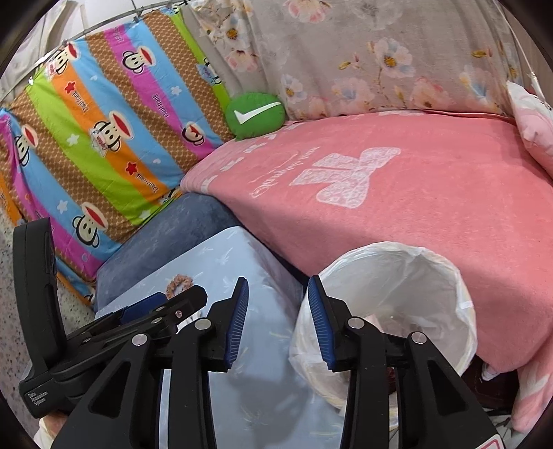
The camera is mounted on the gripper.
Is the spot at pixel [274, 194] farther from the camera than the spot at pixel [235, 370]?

Yes.

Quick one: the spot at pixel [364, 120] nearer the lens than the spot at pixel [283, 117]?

Yes.

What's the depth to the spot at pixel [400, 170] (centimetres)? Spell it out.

Forty centimetres.

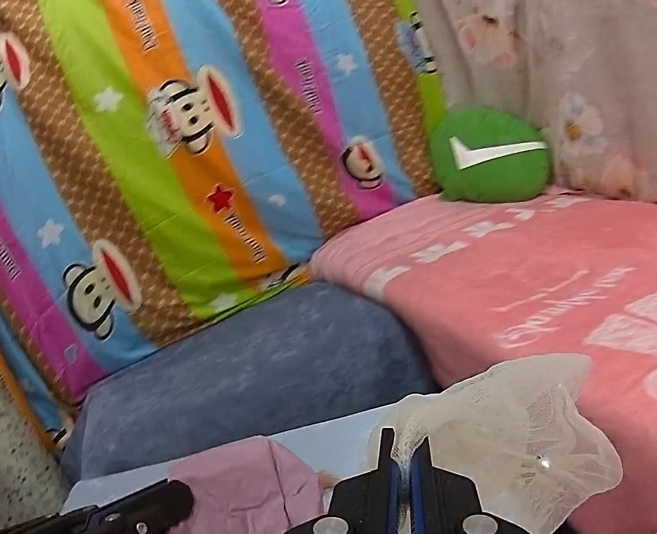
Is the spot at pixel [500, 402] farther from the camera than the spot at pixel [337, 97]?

No.

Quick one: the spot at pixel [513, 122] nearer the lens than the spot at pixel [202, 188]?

No.

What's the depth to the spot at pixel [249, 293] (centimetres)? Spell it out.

One hundred twelve centimetres.

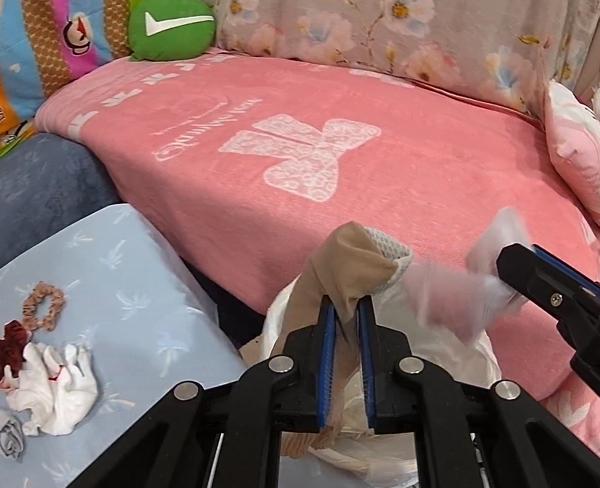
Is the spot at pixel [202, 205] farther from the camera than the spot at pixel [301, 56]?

No.

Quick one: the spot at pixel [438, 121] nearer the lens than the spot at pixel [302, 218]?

No.

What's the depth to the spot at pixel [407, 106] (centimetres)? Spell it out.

Sixty-six centimetres.

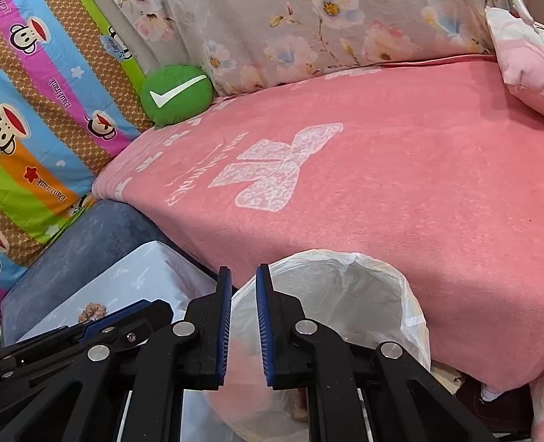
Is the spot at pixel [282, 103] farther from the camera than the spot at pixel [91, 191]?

No.

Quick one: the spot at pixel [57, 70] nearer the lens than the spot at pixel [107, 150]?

Yes.

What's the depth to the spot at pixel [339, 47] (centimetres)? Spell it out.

Seventy-five centimetres.

